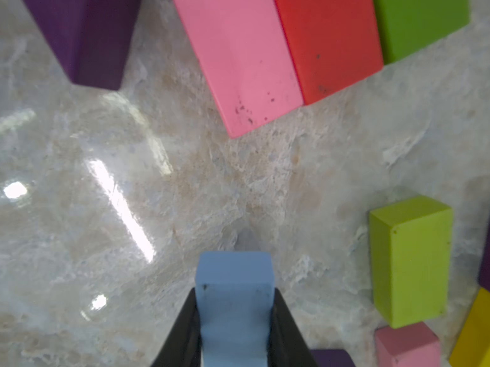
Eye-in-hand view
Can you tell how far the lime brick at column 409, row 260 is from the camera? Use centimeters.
10.2

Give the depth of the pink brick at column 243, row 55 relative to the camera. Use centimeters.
7.1

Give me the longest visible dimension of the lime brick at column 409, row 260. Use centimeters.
6.4

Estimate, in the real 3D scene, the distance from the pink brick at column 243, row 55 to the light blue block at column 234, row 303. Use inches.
3.1

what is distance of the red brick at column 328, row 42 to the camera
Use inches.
2.9

